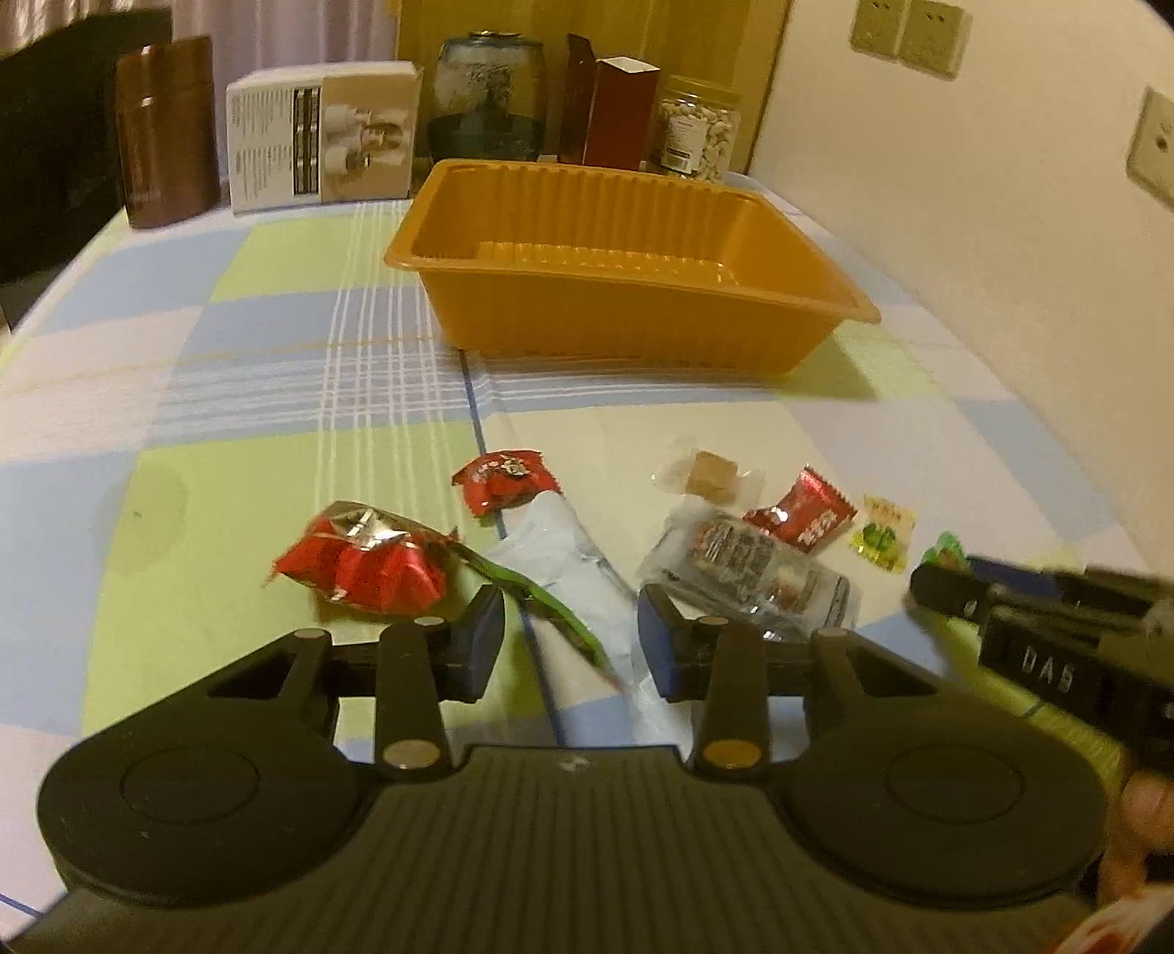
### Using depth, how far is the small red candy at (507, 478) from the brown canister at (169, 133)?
50 centimeters

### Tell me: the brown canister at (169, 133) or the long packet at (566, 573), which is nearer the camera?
the long packet

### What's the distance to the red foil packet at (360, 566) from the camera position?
17 centimeters

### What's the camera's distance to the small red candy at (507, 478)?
23 centimeters

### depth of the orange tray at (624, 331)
29 centimeters

